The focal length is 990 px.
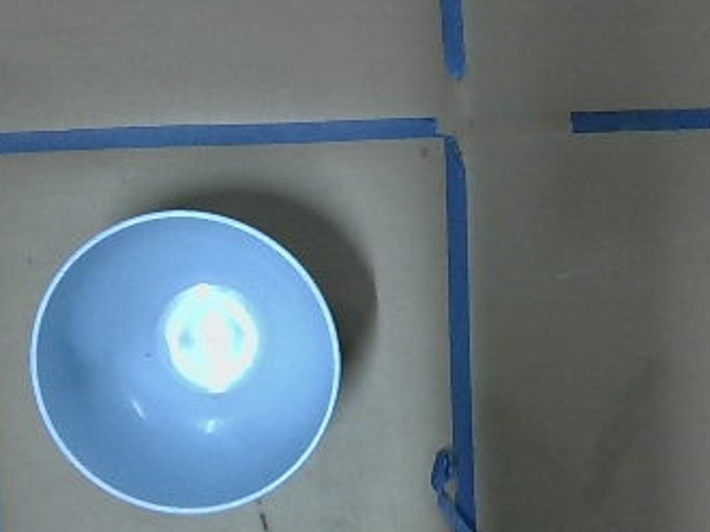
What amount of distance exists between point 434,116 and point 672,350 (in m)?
0.164

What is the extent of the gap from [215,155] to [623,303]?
211 mm

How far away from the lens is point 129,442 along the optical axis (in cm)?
47.8

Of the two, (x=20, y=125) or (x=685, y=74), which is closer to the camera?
(x=685, y=74)

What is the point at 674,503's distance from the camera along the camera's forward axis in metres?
0.491

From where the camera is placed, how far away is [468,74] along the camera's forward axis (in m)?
0.468

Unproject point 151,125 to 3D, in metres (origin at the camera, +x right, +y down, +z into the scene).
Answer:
(-0.097, -0.068, 0.486)

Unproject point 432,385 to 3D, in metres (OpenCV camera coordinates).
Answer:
(0.039, 0.059, 0.494)

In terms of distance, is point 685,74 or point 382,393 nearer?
point 685,74

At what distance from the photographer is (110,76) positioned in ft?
1.584

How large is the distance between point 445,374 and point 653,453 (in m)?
0.112

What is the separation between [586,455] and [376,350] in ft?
0.387

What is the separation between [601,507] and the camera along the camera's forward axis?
0.494 meters

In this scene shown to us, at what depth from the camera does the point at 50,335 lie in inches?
17.98

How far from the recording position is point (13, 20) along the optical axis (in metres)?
0.482

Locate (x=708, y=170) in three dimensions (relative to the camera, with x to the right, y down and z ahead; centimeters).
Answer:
(17.0, -4.6, 46.5)

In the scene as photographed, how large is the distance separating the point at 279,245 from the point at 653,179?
181 millimetres

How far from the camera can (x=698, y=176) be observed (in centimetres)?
46.6

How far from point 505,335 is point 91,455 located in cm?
20.1

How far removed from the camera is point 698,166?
465 millimetres
